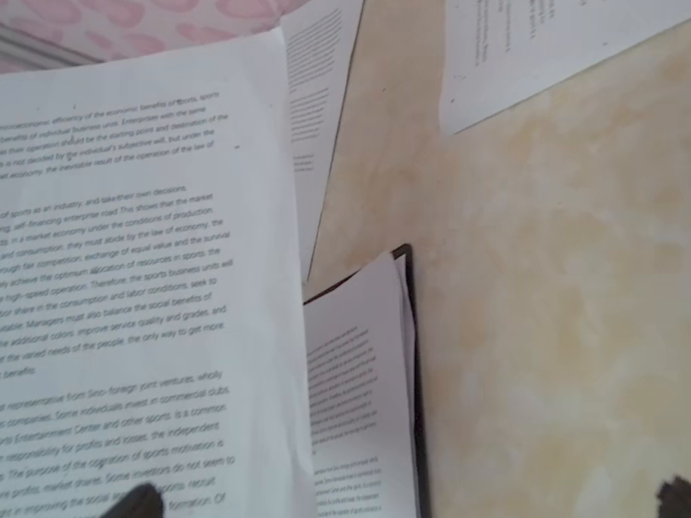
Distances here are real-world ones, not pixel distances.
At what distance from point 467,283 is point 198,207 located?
0.494 feet

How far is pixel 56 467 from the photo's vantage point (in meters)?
0.214

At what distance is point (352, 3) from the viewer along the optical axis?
48.4cm

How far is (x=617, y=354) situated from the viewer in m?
0.206

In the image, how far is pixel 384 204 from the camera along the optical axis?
376 millimetres

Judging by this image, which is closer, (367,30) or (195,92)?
(195,92)

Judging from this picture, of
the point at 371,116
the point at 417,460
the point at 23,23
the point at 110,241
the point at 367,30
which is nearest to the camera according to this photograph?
the point at 110,241

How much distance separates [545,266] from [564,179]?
0.042 metres

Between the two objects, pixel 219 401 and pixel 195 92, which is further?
pixel 195 92

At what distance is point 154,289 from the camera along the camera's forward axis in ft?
0.724

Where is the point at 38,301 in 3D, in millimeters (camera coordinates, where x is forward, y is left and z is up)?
(229, 124, -15)

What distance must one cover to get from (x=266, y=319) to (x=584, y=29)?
0.207 metres

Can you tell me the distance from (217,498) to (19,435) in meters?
0.084

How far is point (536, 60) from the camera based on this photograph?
0.268 meters

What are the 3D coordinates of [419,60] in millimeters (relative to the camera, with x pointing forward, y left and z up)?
(370, -56, 140)

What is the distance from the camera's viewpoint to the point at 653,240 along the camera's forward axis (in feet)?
0.651

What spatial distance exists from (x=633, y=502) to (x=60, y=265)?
24.8 cm

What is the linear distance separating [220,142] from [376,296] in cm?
16.3

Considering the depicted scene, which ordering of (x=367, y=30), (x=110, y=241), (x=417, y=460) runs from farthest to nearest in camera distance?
(x=367, y=30) → (x=417, y=460) → (x=110, y=241)

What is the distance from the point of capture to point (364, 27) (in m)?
0.455

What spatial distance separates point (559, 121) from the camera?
24.9 centimetres

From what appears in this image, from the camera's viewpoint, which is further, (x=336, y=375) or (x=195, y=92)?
(x=336, y=375)

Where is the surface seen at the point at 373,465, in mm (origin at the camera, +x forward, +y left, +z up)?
(329, -19, -120)
